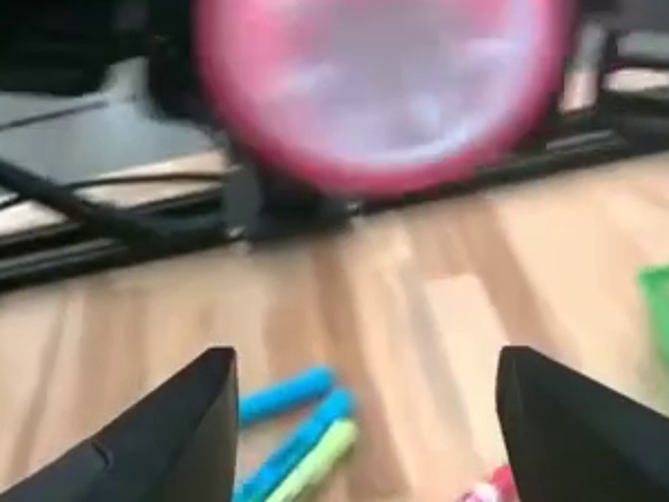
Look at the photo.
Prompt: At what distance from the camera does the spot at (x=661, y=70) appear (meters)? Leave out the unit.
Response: 0.168

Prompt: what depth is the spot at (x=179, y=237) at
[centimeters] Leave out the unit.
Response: 66.0

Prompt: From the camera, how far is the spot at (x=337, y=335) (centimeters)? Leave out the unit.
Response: 56.0

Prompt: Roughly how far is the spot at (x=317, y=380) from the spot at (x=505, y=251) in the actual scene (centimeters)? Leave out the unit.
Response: 20.1

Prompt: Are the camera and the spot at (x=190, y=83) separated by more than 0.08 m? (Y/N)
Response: Y.

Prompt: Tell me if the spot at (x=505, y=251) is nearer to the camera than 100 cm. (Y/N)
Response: Y.

